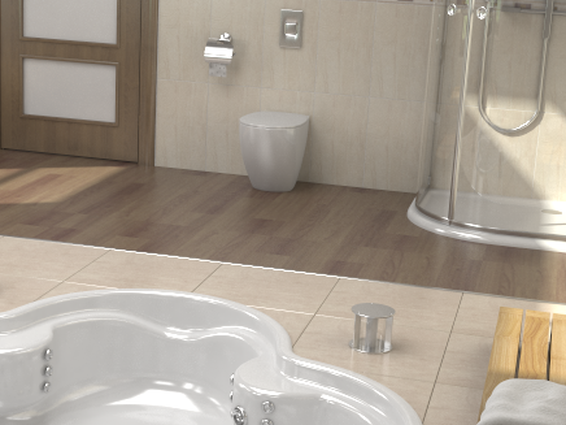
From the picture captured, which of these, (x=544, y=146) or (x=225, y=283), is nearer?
(x=225, y=283)

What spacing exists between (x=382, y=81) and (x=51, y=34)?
1938 mm

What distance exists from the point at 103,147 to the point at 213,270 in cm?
222

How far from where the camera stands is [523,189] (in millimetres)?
5280

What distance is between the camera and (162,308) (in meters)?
4.34

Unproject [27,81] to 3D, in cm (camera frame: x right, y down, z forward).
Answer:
(-149, -76, 673)

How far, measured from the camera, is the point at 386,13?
20.1 ft

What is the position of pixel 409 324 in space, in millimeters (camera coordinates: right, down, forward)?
(461, 407, 4189)

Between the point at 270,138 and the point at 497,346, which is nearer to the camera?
the point at 497,346

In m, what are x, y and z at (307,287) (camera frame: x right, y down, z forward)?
(0.09, 0.30, 4.54)

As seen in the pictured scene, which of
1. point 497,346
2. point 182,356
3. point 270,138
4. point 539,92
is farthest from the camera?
point 270,138

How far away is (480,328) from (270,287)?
845mm

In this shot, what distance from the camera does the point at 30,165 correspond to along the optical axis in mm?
6454

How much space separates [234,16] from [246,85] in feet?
1.24

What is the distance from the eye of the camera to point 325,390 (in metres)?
3.67

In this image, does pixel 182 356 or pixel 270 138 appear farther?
pixel 270 138

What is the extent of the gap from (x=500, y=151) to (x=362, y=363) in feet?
5.99

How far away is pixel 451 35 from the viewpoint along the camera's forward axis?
5.34m

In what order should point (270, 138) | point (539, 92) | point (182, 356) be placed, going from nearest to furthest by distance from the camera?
point (182, 356) → point (539, 92) → point (270, 138)

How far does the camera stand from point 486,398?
319 centimetres

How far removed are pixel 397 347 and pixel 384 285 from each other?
708mm

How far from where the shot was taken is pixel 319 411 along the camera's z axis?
364 cm

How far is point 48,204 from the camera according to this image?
5614 millimetres
